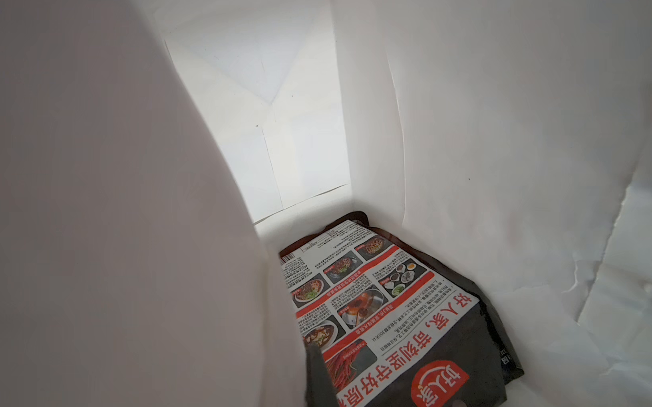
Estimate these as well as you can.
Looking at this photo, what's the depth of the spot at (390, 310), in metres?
0.227 metres
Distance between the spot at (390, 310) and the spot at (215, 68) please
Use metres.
0.231 metres
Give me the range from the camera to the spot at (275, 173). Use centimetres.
26.7 centimetres
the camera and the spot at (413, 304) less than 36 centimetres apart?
yes
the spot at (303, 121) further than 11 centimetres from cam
yes
